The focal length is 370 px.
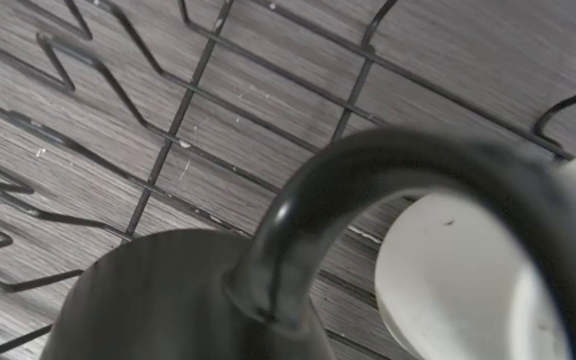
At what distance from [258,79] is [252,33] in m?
0.023

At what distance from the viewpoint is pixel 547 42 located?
0.878 ft

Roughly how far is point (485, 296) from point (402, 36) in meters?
0.148

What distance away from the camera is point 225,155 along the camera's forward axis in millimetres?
205

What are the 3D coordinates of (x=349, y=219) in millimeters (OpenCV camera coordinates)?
(9, 6, 64)

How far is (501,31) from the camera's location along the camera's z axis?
0.260 metres

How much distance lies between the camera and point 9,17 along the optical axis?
17.3cm

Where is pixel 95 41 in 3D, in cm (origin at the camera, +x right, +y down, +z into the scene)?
(-10.2, -7.0, 18.6)

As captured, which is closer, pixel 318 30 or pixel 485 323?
pixel 485 323

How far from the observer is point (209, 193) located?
201mm

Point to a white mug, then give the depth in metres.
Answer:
(455, 304), 0.154 metres

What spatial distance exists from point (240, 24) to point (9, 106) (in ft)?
0.428

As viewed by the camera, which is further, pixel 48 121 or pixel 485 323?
pixel 48 121

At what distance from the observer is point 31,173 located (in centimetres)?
17.2

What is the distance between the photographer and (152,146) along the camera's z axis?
0.631 ft

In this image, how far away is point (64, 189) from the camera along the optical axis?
17.7 centimetres

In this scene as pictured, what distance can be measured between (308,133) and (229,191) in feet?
0.175

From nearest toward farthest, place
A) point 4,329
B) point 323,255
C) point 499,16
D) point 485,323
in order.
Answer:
point 323,255, point 485,323, point 4,329, point 499,16
